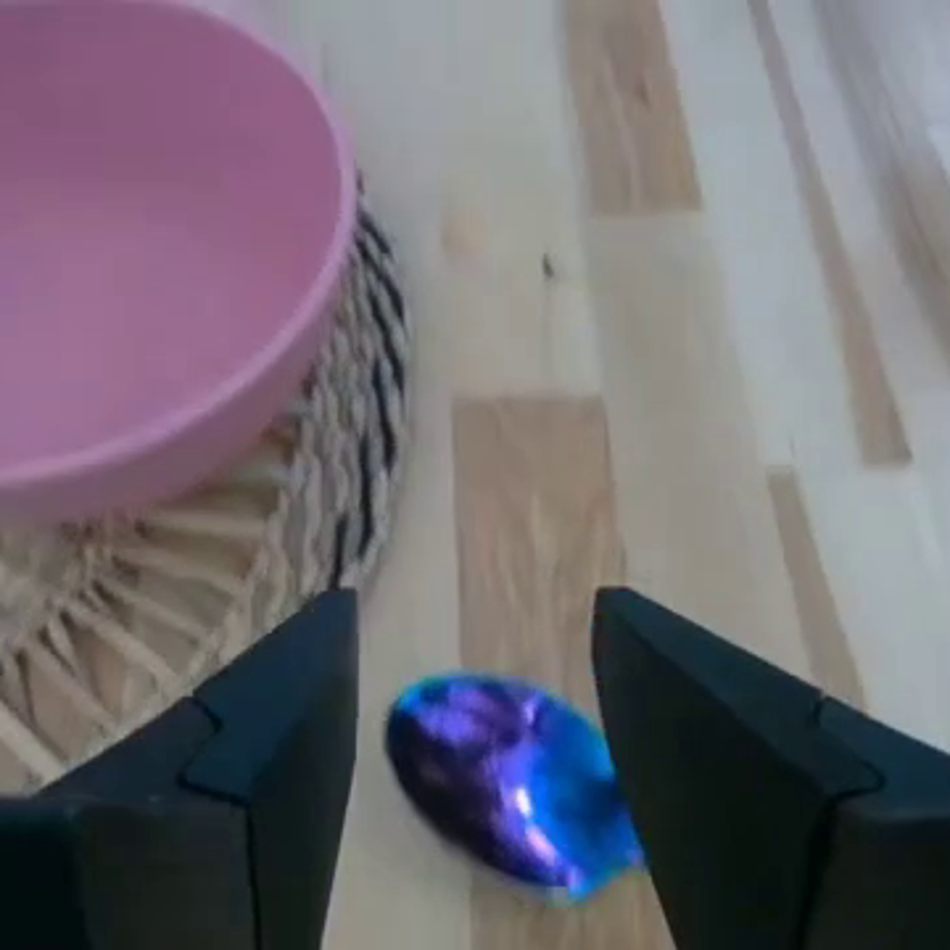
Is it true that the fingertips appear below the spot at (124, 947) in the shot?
No.
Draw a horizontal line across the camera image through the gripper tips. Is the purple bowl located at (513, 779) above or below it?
Below.
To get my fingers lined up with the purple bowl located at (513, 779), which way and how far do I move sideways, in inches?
Right 0.5 in.
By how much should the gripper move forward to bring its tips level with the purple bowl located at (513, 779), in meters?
About 0.056 m.
